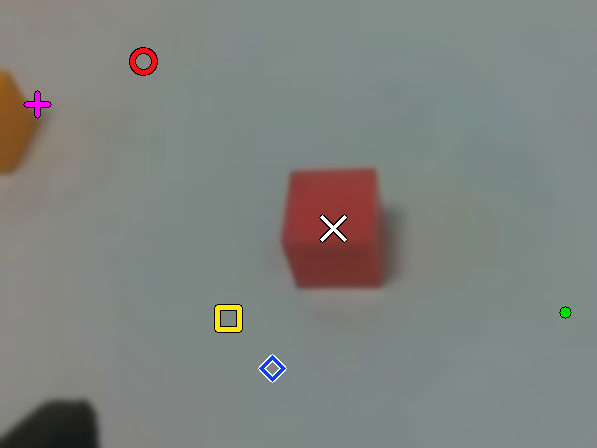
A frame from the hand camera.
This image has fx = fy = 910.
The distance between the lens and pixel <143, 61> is 54.5 centimeters.
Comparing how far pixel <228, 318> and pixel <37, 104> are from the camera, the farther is pixel <37, 104>.
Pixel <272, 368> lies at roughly 40.3 centimeters from the camera.
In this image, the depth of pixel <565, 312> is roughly 39.5 centimeters.
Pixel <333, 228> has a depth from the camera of 39.4 centimeters.
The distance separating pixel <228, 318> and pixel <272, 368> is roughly 3.5 centimeters.
